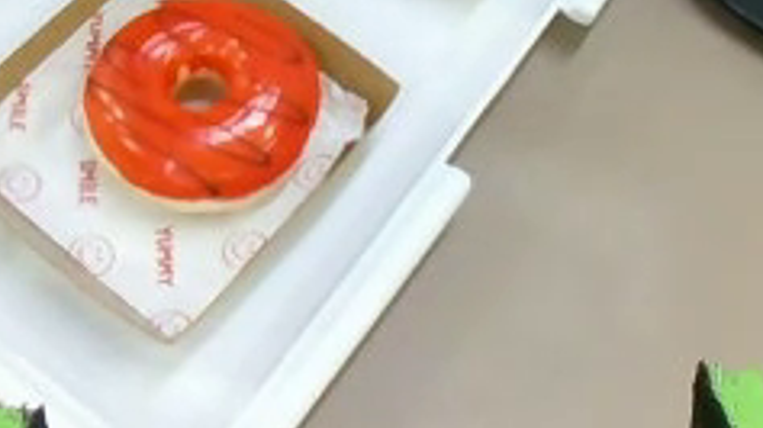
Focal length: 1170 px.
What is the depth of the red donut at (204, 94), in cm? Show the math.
Actual span ≈ 8.9 cm
Edges: (103, 52), (302, 151)
Span in pixels = sqrt((302 - 103)^2 + (151 - 52)^2) = 222 px
Depth = focal length * actual span / span in pixels = 1170 * 8.9 / 222 = 46.9 cm
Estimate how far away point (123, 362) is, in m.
0.429
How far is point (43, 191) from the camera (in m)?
0.466
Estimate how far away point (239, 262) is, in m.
0.452
